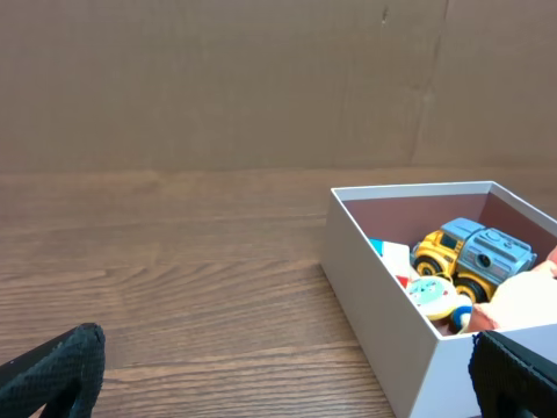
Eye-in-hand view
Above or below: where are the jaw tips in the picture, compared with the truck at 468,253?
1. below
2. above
1

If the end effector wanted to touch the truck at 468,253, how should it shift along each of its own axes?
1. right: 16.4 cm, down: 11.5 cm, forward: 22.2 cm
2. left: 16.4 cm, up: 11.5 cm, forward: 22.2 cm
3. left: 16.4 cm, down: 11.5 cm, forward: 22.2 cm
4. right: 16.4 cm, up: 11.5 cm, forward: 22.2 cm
1

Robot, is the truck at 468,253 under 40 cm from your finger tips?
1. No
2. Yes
2

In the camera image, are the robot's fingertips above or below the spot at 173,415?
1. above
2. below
1

